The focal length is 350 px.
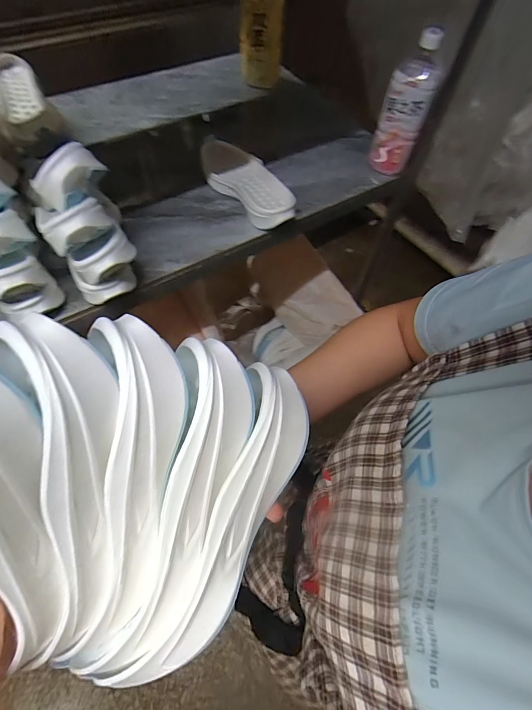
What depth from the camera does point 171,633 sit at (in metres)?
0.230

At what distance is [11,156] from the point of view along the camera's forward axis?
0.703 metres

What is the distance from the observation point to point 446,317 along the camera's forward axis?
11.94 inches

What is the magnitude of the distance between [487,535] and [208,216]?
2.104 ft

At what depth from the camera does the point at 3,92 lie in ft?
2.372

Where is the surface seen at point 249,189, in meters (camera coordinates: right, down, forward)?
(-0.031, -0.314, 0.669)

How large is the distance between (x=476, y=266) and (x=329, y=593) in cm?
158.3

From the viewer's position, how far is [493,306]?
0.826ft

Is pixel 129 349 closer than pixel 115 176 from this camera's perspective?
Yes

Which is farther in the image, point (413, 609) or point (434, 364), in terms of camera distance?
point (434, 364)

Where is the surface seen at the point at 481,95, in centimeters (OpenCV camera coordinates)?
(39.2, -47.2, 64.3)

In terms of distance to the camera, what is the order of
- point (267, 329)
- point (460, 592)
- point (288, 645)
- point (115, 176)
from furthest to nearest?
point (267, 329) > point (115, 176) > point (288, 645) > point (460, 592)

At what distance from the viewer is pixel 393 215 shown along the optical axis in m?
1.622

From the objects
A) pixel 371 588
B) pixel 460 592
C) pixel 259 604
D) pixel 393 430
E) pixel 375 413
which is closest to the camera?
pixel 460 592

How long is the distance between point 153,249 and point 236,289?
0.759m

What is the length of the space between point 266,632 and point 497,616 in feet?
1.071

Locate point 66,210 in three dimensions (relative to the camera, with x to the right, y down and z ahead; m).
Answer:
(-0.235, -0.171, 0.418)

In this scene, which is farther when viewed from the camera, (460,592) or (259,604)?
(259,604)

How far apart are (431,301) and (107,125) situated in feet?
2.869

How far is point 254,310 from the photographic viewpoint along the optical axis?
145.8 centimetres

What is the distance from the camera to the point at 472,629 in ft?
0.525

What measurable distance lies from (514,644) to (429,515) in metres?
0.068

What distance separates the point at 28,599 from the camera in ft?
0.672
